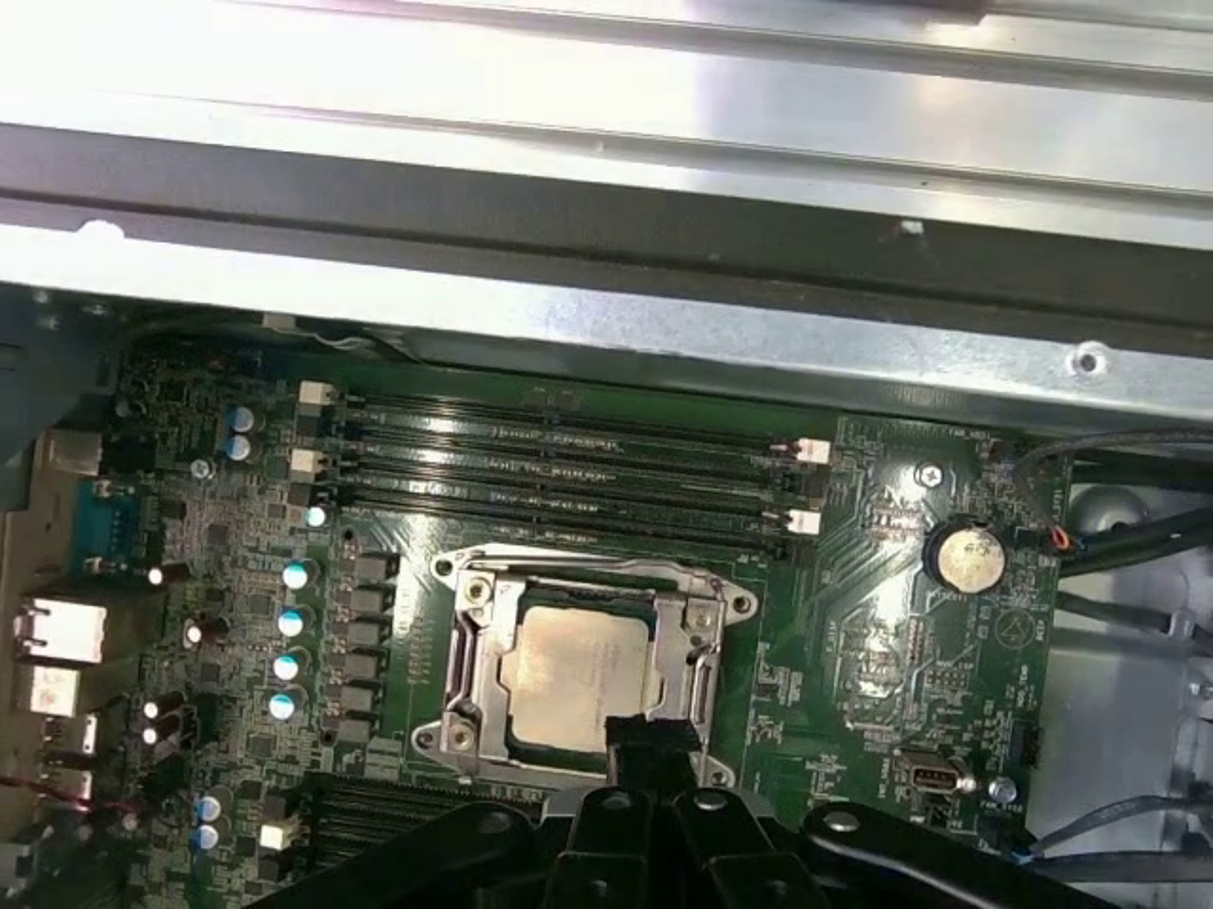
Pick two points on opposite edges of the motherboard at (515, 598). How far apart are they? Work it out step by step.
Real size ≈ 29.0 cm
Endpoints: (136, 630), (1051, 555)
Apparent size = √((1051 - 136)² + (630 - 555)²) = 918 px
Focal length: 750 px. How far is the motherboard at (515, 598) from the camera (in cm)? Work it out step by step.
Distance = focal length × real size / apparent size = 750 × 29.0 / 918 = 23.7 cm
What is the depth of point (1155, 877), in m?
0.179
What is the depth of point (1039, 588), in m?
0.234
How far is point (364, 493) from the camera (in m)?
0.239
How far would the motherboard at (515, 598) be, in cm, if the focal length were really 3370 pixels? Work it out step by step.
Distance = focal length × real size / apparent size = 3370 × 29.0 / 918 = 106.5 cm
